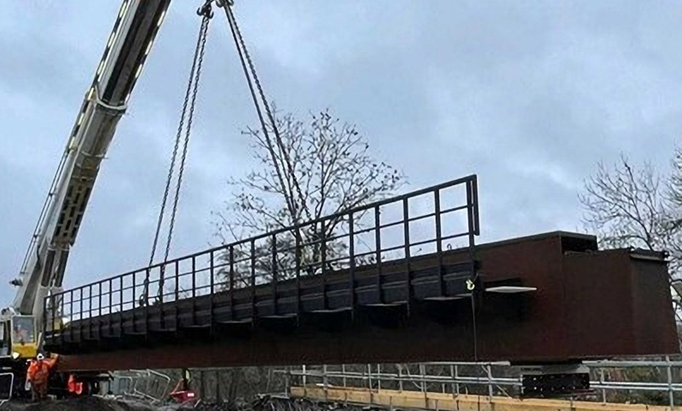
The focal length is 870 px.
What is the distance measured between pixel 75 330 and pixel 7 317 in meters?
4.99

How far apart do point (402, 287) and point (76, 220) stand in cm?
1759

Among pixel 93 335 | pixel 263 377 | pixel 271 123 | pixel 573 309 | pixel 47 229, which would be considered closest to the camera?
pixel 573 309

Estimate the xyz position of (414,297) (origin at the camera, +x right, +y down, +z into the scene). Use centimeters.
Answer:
(104, 131, 1230)

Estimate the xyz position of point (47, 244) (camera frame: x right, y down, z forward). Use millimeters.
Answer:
(-9355, 1241, 27813)

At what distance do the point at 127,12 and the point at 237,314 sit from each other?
10489mm

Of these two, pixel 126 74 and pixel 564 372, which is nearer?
pixel 564 372

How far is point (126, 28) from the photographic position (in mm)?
23220

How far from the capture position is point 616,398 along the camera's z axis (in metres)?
22.9

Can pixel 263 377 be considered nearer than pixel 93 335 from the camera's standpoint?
No

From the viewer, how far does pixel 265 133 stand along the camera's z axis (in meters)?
18.8

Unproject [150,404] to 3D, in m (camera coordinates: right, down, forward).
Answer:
(-7.19, 7.52, 32.97)

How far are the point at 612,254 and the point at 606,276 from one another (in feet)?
0.87

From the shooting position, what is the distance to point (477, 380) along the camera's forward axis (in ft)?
72.9

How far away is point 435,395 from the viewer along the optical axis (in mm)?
24722

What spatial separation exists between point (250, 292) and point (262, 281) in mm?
18776

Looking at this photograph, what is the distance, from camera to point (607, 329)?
403 inches

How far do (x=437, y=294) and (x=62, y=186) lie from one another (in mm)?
18113

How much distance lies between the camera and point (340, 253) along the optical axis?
33485 millimetres

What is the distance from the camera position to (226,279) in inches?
1207

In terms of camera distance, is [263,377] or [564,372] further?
[263,377]

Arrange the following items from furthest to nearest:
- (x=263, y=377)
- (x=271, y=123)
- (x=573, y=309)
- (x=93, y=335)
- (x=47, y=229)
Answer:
(x=263, y=377) → (x=47, y=229) → (x=93, y=335) → (x=271, y=123) → (x=573, y=309)

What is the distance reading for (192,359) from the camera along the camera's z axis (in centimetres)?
1996
